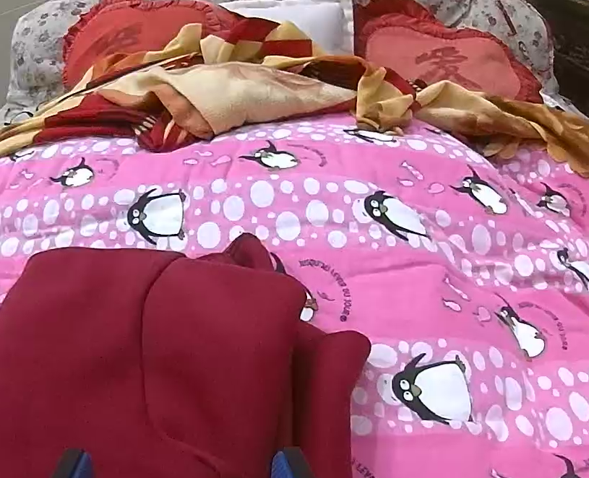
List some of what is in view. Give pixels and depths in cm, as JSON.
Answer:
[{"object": "pink penguin-print quilted bedspread", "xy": [508, 321], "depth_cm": 31.5}, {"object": "dark red fleece garment", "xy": [140, 407], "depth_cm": 18.6}]

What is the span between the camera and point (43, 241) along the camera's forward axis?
35.3cm

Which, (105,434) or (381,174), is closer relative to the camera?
(105,434)

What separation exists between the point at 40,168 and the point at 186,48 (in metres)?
0.300

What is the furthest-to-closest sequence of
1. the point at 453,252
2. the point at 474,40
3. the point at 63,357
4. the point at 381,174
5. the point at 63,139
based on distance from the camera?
the point at 474,40 > the point at 63,139 > the point at 381,174 > the point at 453,252 > the point at 63,357

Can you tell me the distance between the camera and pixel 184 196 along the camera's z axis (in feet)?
1.187

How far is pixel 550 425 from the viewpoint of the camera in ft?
0.816

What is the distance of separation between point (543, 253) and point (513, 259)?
0.030 m

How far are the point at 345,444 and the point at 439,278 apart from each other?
0.516 feet

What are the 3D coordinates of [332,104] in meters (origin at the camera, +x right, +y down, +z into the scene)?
(0.047, -0.152, 0.487)

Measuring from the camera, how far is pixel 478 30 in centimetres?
88.8

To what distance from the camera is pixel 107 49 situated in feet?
2.513

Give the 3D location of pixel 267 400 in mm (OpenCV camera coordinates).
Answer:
(-10, 68, 180)

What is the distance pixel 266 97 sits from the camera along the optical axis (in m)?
0.452

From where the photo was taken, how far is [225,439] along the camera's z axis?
0.547 feet

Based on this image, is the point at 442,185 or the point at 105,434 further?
the point at 442,185

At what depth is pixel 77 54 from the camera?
31.93 inches

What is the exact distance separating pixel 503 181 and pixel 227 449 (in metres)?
0.383
